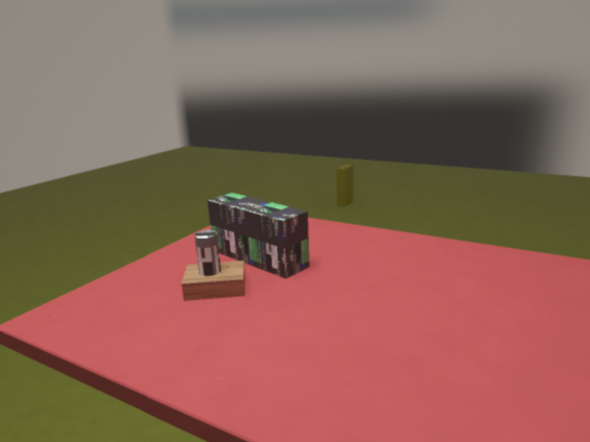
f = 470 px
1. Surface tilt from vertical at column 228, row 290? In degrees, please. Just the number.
0
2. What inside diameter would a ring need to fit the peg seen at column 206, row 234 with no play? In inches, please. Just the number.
1.4
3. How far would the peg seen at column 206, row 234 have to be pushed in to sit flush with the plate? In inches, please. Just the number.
2.5
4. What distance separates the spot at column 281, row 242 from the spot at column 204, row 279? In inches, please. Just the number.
5.4
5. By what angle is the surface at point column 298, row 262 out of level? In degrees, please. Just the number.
90
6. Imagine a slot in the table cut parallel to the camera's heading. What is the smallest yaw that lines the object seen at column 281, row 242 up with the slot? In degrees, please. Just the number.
46
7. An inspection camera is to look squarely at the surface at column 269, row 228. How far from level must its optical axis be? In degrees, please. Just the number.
0
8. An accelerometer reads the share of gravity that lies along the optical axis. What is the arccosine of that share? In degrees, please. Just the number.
71
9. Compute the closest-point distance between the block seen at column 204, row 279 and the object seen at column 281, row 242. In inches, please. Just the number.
1.4
